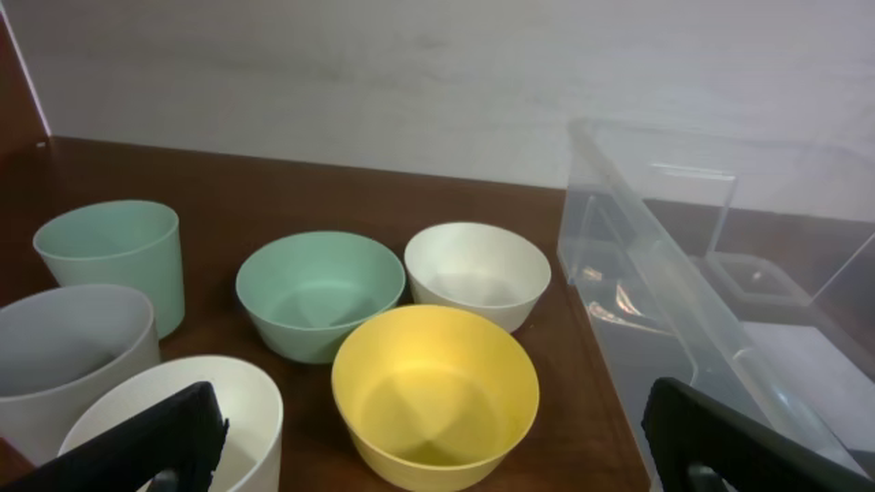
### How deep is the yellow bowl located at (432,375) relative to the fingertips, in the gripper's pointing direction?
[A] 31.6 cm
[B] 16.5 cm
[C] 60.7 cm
[B]

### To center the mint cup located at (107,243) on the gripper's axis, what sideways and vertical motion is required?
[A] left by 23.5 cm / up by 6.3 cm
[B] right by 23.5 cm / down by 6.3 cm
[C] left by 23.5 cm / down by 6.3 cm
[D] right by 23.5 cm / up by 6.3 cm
[C]

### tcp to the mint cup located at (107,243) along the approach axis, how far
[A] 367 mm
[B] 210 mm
[B]

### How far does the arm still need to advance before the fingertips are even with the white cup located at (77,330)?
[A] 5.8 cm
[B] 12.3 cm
[B]

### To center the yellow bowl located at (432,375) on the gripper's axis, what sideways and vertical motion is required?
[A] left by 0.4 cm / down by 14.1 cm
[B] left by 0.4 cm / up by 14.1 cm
[A]

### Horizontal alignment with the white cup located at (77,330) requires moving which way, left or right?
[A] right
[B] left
[B]

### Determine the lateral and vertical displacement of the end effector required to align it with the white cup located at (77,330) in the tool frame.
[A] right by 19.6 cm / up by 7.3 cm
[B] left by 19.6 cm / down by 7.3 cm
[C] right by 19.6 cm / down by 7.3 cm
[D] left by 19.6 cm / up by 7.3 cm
[B]

